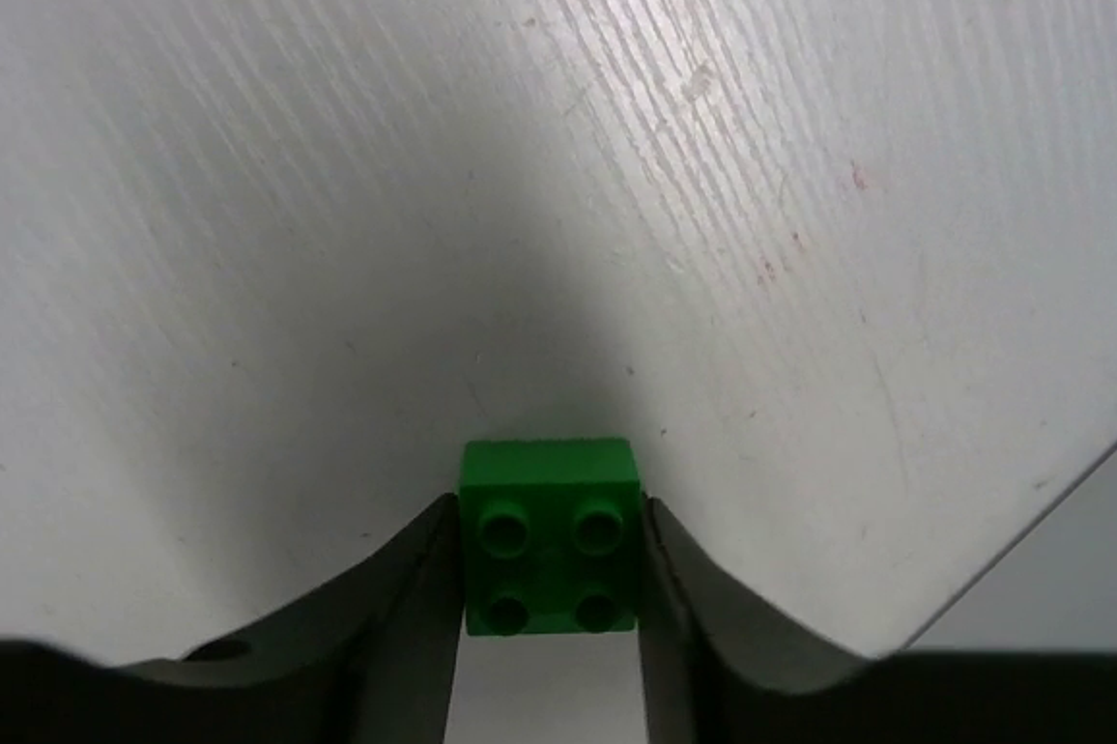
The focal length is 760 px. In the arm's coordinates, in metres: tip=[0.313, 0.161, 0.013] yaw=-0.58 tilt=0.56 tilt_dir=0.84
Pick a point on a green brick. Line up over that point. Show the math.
Green brick: at (549, 534)
Going straight down, the gripper lands at: (552, 513)
Error right in the image ≈ -0.001 m
Error up in the image ≈ 0.004 m
Image right, in the arm's axes = (cos(yaw), sin(yaw)) = (cos(-0.58), sin(-0.58)) = (0.836, -0.548)
Image up, in the arm's axes = (-sin(yaw), cos(yaw)) = (0.548, 0.836)
Move = error right × image right + error up × image up = -0.001 × (0.836, -0.548) + 0.004 × (0.548, 0.836) = (0.001, 0.004) m
Goal = tip + move = (0.313, 0.161) + (0.001, 0.004) = (0.314, 0.165) m
Length of the move = √(0.001² + 0.004²) = 0.004 m
Lined up before the move (within 0.02 m)? 0.004 < 0.02, so yes
